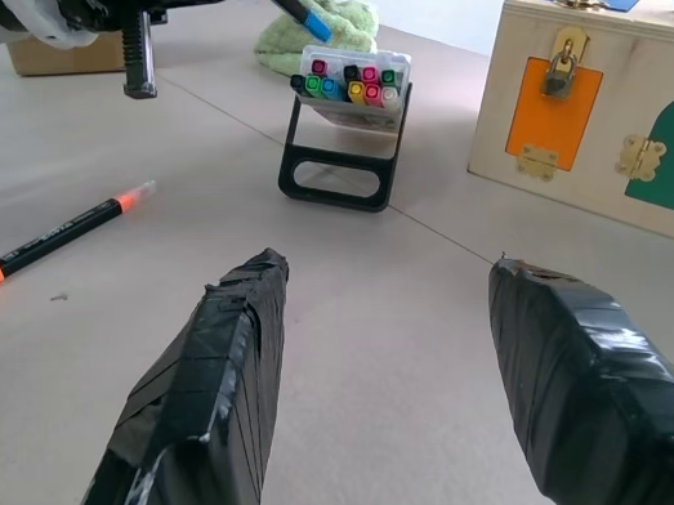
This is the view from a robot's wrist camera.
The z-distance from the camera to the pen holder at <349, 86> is 331 mm.
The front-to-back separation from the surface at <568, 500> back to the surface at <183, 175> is 312 mm.
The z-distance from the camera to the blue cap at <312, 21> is 298 mm.
